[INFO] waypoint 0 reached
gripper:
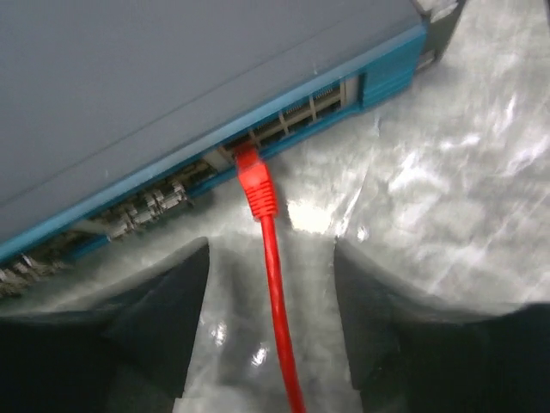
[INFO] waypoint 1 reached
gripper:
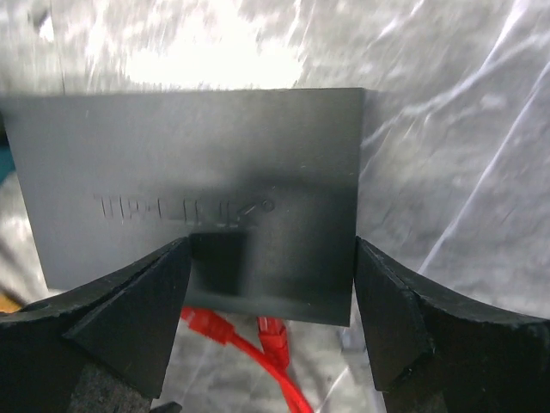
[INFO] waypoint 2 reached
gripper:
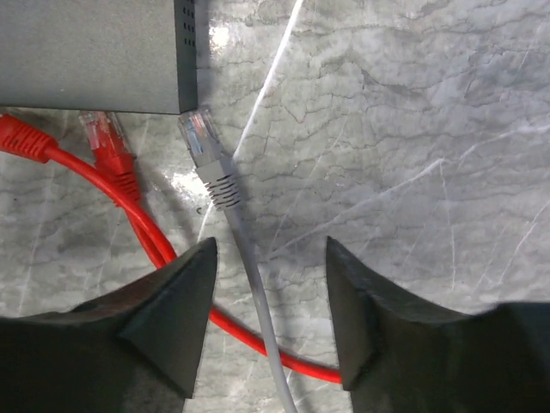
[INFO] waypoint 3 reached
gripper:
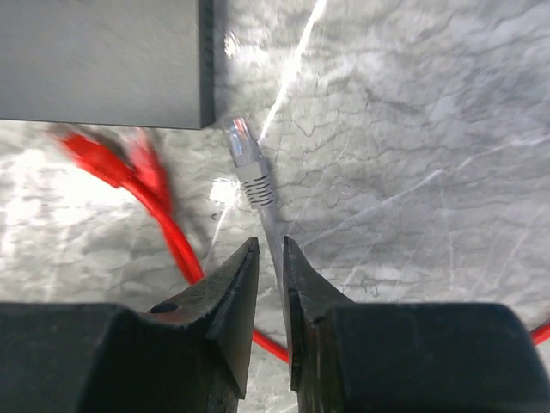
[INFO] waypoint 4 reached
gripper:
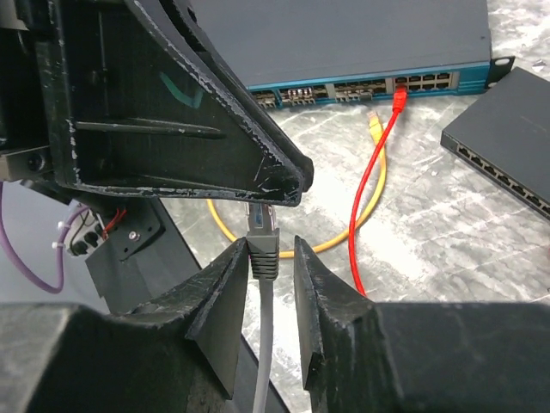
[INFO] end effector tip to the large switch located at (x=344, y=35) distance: 34 cm.
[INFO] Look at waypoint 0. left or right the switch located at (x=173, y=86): Left.
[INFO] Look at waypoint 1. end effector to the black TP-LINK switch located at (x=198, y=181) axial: 2 cm.
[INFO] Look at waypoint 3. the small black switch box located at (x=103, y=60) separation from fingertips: 10 cm.
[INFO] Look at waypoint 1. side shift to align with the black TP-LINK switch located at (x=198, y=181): 3 cm to the left.
